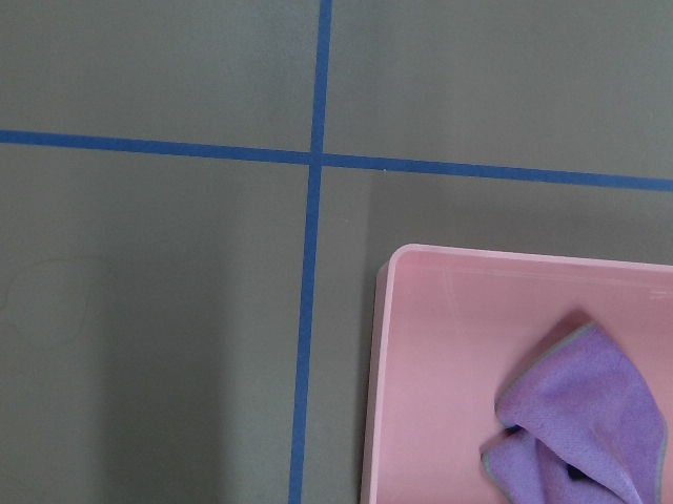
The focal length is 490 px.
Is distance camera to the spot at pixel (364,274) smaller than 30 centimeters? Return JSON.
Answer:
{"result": false}
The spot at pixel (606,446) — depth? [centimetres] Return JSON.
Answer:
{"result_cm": 33}
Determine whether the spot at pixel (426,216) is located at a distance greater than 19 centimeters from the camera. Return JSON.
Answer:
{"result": true}
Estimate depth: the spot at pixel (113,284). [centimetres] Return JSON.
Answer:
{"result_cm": 38}
